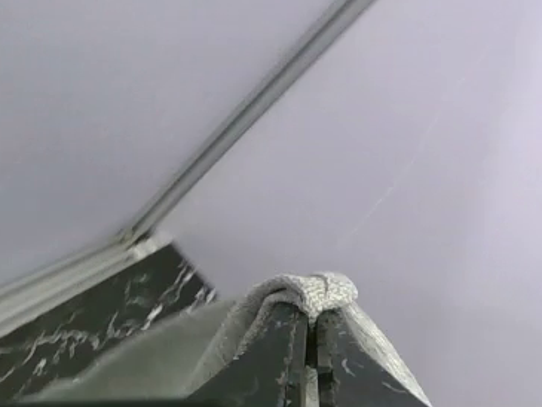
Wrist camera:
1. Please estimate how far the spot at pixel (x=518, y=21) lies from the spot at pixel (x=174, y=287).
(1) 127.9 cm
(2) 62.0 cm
(2) 62.0 cm
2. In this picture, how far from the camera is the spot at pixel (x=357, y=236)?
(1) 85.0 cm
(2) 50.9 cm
(1) 85.0 cm
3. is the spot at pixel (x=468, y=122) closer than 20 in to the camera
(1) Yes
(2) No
(2) No
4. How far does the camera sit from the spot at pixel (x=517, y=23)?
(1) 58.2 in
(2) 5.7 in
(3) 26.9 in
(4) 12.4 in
(3) 26.9 in
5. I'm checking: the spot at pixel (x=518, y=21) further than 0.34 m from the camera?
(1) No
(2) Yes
(2) Yes
